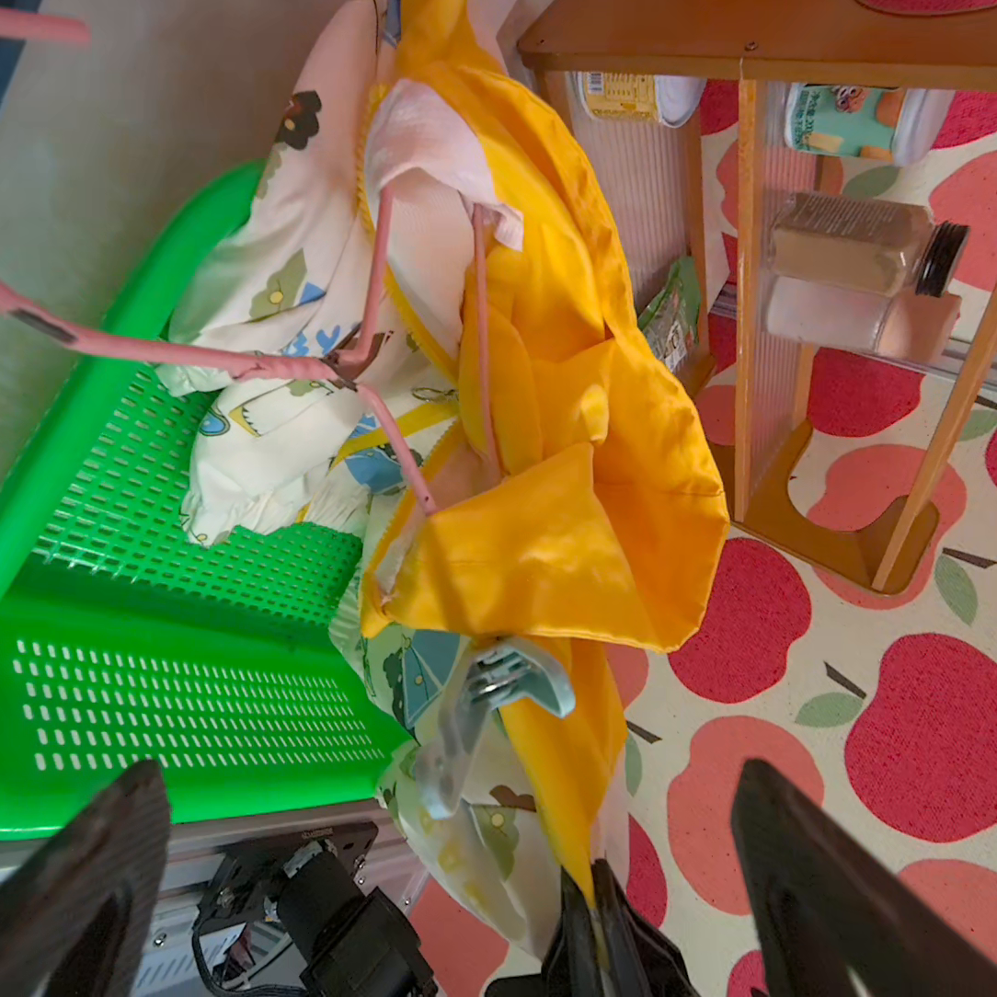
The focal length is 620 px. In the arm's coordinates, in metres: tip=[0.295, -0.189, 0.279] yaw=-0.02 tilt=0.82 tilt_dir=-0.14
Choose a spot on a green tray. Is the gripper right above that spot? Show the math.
Green tray: at (107, 646)
Spot straight below the gripper: (55, 400)
Offset right in the image ≈ 0.000 m
Offset up in the image ≈ -0.170 m
Image right, in the arm's axes = (cos(yaw), sin(yaw)) = (cos(-0.02), sin(-0.02)) = (1.000, -0.020)
Image up, in the arm's axes = (-sin(yaw), cos(yaw)) = (0.020, 1.000)
Move = offset right * image right + offset up * image up = 0.000 * (1.000, -0.020) + (-0.170) * (0.020, 1.000) = (-0.003, -0.170) m
New position = tip + move = (0.295, -0.189) + (-0.003, -0.170) = (0.292, -0.359) m
Distance to move = sqrt((-0.003)^2 + (-0.170)^2) = 0.170 m
Lined up (within 0.02 m)? 0.170 >= 0.02, so no
